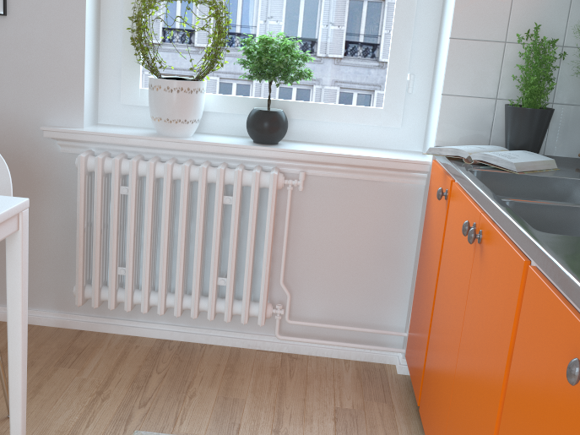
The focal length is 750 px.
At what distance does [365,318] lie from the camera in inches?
114

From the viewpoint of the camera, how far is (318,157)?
8.88 ft

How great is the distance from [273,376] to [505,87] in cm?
129

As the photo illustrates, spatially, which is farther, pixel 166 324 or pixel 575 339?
pixel 166 324

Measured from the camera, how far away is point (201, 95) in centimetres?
274

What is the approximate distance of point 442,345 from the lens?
6.99ft

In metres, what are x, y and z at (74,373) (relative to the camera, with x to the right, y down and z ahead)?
(-0.75, 0.55, 2.57)

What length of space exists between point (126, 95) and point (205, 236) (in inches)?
25.4

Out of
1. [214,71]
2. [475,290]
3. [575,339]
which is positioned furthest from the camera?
[214,71]

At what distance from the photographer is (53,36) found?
271 centimetres

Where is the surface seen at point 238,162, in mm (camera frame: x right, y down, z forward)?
(-192, -203, 2771)

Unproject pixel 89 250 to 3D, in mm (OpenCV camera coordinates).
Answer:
(-771, 126, 2828)

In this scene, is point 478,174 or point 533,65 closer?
point 478,174

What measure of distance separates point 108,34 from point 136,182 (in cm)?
63

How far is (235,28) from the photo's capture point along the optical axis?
9.31 ft

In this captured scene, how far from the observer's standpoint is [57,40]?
2.71 m

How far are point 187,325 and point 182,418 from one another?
0.63 m

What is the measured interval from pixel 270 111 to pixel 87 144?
70 centimetres

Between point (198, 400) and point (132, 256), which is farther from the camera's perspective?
point (132, 256)

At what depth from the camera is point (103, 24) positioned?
2.87m

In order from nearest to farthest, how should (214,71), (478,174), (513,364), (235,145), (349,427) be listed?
(513,364), (478,174), (349,427), (235,145), (214,71)

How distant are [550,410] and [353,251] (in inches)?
65.0

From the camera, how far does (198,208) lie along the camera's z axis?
2689 millimetres
